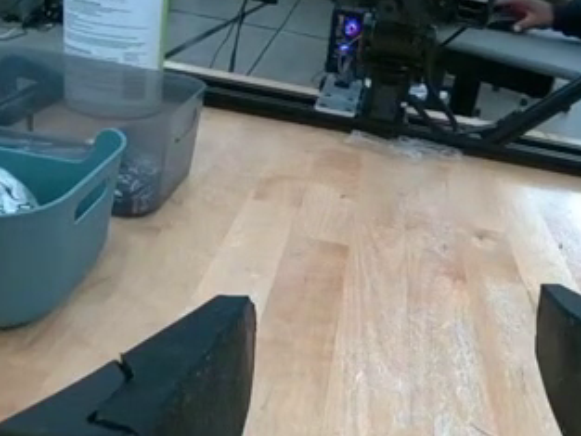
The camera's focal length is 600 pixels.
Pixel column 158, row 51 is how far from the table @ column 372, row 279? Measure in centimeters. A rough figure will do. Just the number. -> 37
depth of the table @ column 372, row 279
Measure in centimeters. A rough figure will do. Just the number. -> 44
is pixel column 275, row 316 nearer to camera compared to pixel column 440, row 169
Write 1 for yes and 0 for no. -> 1
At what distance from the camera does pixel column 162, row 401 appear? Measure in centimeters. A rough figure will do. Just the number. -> 7
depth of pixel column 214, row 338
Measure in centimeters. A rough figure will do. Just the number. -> 8
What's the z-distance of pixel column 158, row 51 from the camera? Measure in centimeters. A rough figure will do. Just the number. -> 66
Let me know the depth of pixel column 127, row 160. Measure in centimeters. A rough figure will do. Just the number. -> 43
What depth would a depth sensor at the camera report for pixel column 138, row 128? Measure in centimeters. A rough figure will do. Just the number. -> 42
